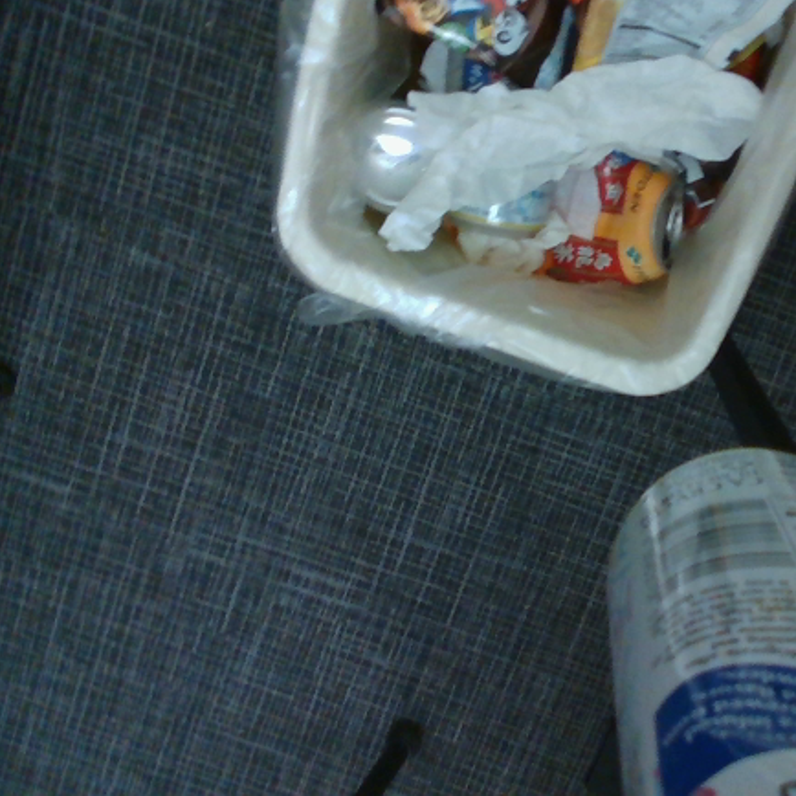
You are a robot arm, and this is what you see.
Q: I'm about to grab the can @ (620, 208). How wide is it?
A: 68mm
Q: Could you estimate how far the can @ (620, 208) is from the camera?
A: 584mm
